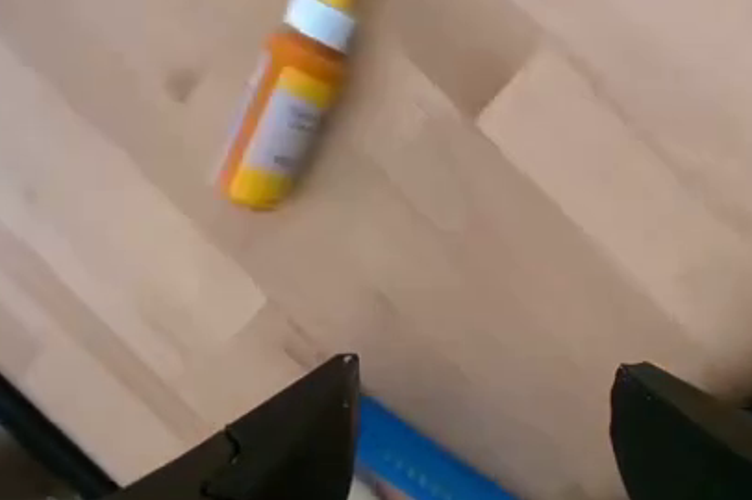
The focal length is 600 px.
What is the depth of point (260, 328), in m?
0.33
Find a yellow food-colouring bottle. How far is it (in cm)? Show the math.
Location: (297, 78)
Edges: (261, 60), (338, 92)
Apparent span = sqrt((338 - 261)^2 + (92 - 60)^2) = 83 px
Physical span: about 3.5 cm
Depth = focal length * physical span / apparent span = 600 * 3.5 / 83 = 25.3 cm
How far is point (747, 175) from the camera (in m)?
0.25
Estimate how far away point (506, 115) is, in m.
0.27
